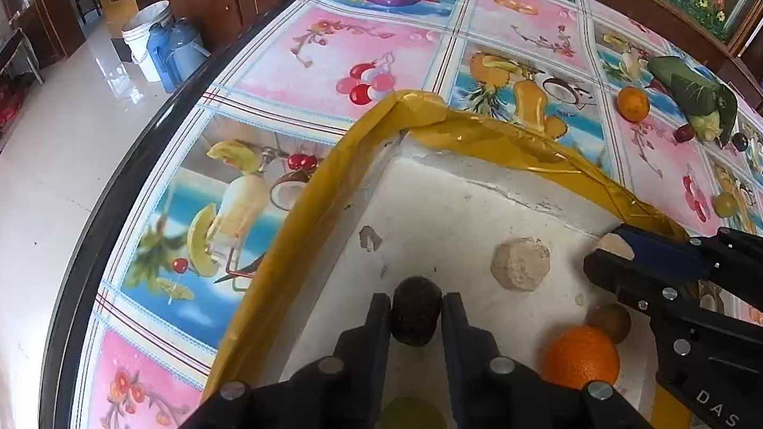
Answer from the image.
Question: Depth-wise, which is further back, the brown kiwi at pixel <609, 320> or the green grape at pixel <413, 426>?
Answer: The brown kiwi

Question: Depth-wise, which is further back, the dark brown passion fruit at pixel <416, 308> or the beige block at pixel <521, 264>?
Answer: The beige block

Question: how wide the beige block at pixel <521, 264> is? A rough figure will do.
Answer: Approximately 3 cm

